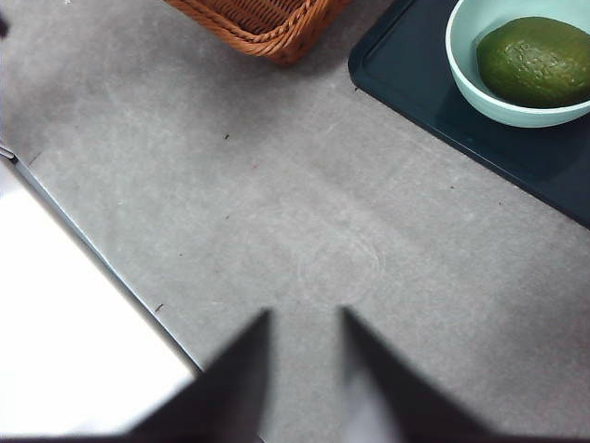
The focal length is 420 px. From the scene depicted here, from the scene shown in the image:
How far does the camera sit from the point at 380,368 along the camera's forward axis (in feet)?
0.280

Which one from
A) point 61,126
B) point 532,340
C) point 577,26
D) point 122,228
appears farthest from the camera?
point 61,126

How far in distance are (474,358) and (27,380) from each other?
356 millimetres

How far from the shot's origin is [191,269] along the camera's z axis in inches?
13.75

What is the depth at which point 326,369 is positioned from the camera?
29.7 cm

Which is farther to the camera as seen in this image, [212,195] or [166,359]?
[212,195]

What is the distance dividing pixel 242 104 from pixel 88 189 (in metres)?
0.168

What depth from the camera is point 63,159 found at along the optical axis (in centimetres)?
42.4

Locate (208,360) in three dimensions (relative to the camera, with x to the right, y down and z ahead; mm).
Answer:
(-66, 106, 322)

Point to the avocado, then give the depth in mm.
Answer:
[538, 61], 267 mm

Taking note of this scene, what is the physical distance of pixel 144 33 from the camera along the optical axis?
1.465ft

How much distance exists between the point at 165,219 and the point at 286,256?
0.119 metres

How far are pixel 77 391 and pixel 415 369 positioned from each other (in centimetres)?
26.5

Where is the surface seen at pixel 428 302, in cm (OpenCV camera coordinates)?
(9.3, 5.6, 29.1)

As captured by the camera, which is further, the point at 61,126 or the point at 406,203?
the point at 61,126

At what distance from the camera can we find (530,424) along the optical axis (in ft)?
0.836

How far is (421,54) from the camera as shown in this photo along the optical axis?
0.349m

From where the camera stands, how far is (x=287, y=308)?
317 millimetres
